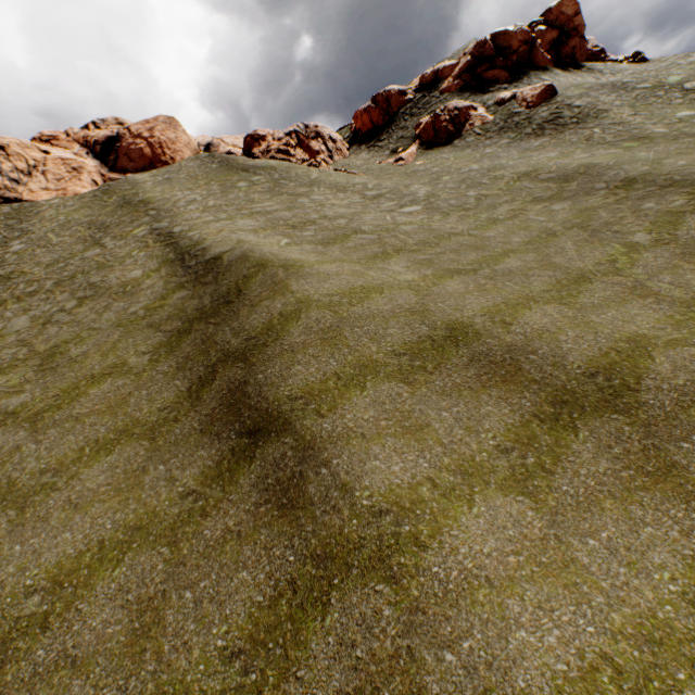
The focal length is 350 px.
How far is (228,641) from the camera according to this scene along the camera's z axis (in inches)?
212

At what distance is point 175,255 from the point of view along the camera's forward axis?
17.1 meters

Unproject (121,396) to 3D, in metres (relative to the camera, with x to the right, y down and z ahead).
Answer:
(-6.91, 1.51, 10.61)

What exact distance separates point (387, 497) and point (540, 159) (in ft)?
87.4

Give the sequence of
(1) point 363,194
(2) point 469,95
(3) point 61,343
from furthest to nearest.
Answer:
1. (2) point 469,95
2. (1) point 363,194
3. (3) point 61,343

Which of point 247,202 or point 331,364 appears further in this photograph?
point 247,202

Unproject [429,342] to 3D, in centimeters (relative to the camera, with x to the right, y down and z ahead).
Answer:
(232, -14, 985)

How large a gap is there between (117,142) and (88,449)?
40716mm

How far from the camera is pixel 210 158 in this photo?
34.1 meters

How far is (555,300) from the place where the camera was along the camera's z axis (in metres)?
11.0

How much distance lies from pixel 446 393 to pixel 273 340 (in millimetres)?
5119

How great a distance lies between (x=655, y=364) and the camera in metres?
8.13

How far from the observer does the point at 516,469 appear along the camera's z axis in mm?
6922

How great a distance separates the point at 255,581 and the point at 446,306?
8739 mm

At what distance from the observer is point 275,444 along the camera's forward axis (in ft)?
24.8

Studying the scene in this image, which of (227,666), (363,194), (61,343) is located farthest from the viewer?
(363,194)

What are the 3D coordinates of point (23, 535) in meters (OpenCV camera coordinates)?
(-7.01, 4.07, 7.51)

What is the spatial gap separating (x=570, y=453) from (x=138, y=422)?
10.6 meters

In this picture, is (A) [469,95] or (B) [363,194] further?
(A) [469,95]

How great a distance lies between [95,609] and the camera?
6188 millimetres

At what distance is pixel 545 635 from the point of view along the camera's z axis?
15.1 ft

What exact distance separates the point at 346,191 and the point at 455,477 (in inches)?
925

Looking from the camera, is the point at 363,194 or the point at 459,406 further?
the point at 363,194
